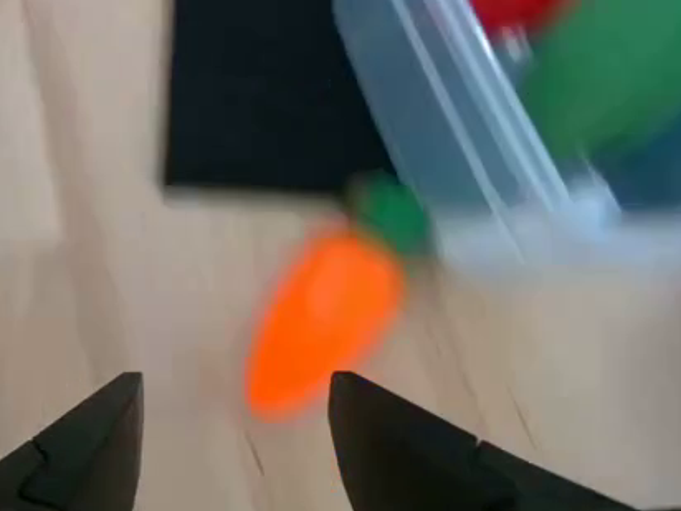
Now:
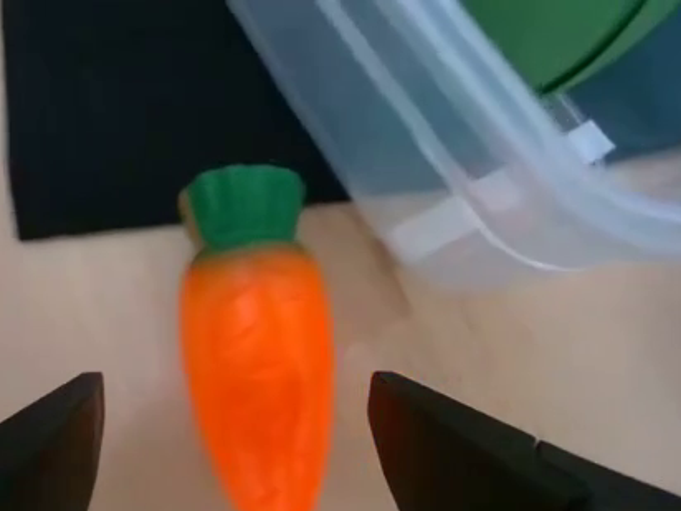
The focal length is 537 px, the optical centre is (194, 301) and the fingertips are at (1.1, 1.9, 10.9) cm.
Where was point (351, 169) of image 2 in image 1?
[416, 183]
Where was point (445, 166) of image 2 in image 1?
[487, 189]
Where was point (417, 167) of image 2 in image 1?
[469, 187]
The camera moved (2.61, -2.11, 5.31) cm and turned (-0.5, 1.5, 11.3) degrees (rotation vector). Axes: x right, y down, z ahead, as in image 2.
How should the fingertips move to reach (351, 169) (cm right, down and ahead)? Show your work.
Same point in image 1: (416, 183)
Lens distortion: small, but there's too little parallax to triangulate reliably
Depth ≈ 14.4 cm
Right of the camera = (x - centre x) * depth / focal length = (351 - 194) * 14.4 / 537 = 4.2 cm
Down from the camera = (y - centre y) * depth / focal length = (169 - 301) * 14.4 / 537 = -3.5 cm
From the fingertips = (right, down, depth) - fingertips = (4.2, -3.5, 14.4) - (1.1, 1.9, 10.9) = (3.1, -5.4, 3.5) cm
Between the fingers? no
